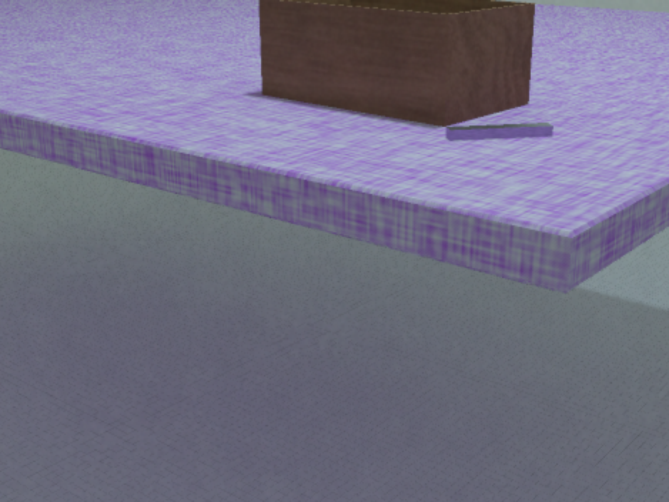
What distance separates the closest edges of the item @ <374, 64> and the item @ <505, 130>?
Around 0.030 metres
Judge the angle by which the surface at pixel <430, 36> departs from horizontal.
Around 90°
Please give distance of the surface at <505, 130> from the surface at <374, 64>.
Around 0.114 metres
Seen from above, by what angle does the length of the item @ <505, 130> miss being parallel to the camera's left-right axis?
Around 10°
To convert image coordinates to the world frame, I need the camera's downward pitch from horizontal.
Around 20°
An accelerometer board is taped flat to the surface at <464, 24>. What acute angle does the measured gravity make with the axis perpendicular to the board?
Around 90°
